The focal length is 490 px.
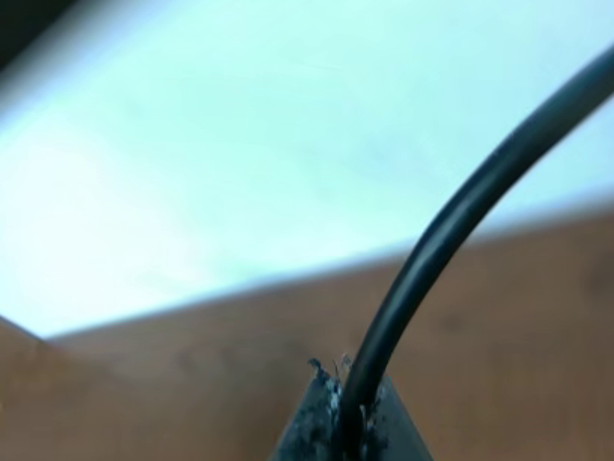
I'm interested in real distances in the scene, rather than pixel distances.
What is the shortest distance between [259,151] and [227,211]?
0.385 ft

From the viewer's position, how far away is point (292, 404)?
1.690ft

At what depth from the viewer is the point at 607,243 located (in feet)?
1.317

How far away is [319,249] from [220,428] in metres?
0.239

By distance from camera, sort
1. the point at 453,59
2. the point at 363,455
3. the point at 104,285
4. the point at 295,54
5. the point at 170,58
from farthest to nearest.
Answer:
the point at 104,285
the point at 170,58
the point at 295,54
the point at 453,59
the point at 363,455

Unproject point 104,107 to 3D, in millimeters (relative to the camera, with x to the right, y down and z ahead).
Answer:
(-208, -127, 519)

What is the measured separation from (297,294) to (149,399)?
10.23 inches

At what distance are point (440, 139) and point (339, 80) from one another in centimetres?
10.7

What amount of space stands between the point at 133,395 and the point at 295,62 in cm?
53.6

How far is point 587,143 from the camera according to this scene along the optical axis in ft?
1.357

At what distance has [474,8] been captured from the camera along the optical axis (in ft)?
1.156

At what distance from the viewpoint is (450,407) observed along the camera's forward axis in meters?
0.403

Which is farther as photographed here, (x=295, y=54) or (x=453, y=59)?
(x=295, y=54)

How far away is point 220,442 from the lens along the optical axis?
0.547 metres

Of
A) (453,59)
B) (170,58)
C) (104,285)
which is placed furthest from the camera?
(104,285)

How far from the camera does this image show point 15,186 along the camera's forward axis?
665mm

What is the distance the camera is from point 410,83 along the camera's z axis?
1.350 ft

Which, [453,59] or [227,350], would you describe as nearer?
[453,59]

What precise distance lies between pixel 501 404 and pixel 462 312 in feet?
0.319

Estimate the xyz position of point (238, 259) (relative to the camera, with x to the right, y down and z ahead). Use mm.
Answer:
(-92, 40, 678)

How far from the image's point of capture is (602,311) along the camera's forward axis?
0.371m

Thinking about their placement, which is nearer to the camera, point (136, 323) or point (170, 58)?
point (170, 58)

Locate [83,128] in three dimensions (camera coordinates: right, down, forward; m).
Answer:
(-0.243, -0.111, 0.551)
